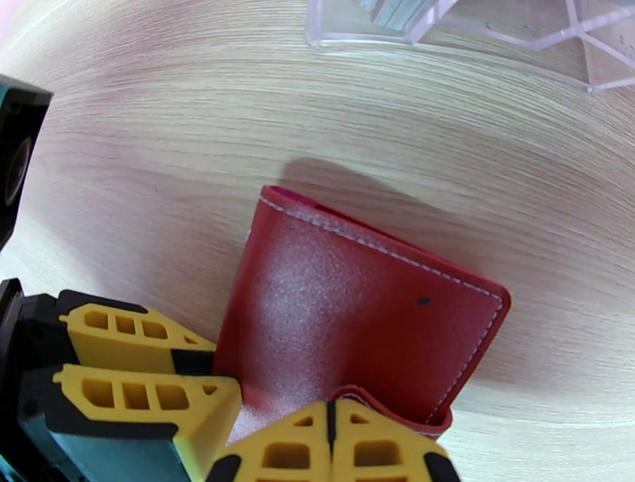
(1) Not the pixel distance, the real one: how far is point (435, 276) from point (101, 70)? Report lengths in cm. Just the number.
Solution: 17.6
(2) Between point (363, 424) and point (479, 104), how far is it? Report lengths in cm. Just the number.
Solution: 9.2
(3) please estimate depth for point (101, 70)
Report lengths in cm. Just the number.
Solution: 11.8
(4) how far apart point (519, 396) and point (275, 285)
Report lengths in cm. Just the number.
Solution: 9.2
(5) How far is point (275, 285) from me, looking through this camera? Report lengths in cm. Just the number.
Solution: 9.4
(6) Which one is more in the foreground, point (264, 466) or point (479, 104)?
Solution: point (264, 466)
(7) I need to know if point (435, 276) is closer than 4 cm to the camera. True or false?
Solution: False.
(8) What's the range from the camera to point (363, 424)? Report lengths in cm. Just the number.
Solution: 7.5
